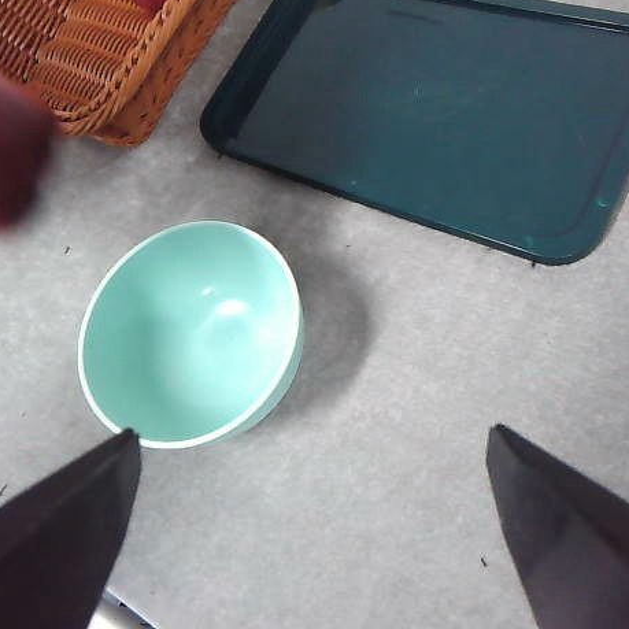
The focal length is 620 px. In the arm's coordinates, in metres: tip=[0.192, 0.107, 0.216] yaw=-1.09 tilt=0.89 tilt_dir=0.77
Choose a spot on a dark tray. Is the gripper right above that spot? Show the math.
Dark tray: pixel (484, 115)
Where the gripper would land: (446, 542)
Gap right in the image ≈ 0.044 m
Gap up in the image ≈ 0.234 m
Image right, in the arm's axes = (cos(yaw), sin(yaw)) = (cos(-1.09), sin(-1.09)) = (0.462, -0.887)
Image up, in the arm's axes = (-sin(yaw), cos(yaw)) = (0.887, 0.462)
Move = gap right × image right + gap up × image up = 0.044 × (0.462, -0.887) + 0.234 × (0.887, 0.462) = (0.228, 0.069) m
Target = tip + move = (0.192, 0.107) + (0.228, 0.069) = (0.420, 0.176) m
Distance to move = √(0.228² + 0.069²) = 0.238 m
Lined up (within 0.02 m)? 0.238 ≥ 0.02, so no
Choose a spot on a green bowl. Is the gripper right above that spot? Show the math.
Green bowl: pixel (191, 340)
Where the gripper would land: (446, 542)
Gap right in the image ≈ -0.139 m
Gap up in the image ≈ 0.113 m
Image right, in the arm's axes = (cos(yaw), sin(yaw)) = (cos(-1.09), sin(-1.09)) = (0.462, -0.887)
Image up, in the arm's axes = (-sin(yaw), cos(yaw)) = (0.887, 0.462)
Move = gap right × image right + gap up × image up = -0.139 × (0.462, -0.887) + 0.113 × (0.887, 0.462) = (0.036, 0.175) m
Target = tip + move = (0.192, 0.107) + (0.036, 0.175) = (0.228, 0.282) m
Distance to move = √(0.036² + 0.175²) = 0.179 m
Lined up (within 0.02 m)? 0.179 ≥ 0.02, so no
